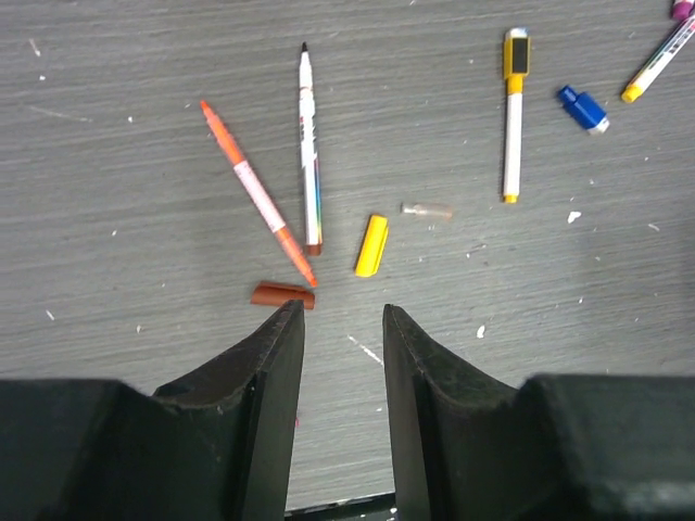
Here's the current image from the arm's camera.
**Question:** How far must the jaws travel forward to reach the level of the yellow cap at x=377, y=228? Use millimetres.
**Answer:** Approx. 114 mm

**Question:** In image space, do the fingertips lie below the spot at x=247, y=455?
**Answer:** No

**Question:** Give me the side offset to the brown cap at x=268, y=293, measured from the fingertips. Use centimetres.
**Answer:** Left 5.0 cm

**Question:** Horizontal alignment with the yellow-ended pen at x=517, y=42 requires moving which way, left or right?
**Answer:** Right

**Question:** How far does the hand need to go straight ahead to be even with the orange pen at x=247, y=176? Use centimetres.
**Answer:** Approx. 13.2 cm

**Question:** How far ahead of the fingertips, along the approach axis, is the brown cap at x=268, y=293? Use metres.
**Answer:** Approx. 0.079 m

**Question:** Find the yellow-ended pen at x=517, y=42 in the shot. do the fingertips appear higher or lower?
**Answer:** Lower

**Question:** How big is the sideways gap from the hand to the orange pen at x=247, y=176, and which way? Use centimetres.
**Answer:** Left 6.3 cm

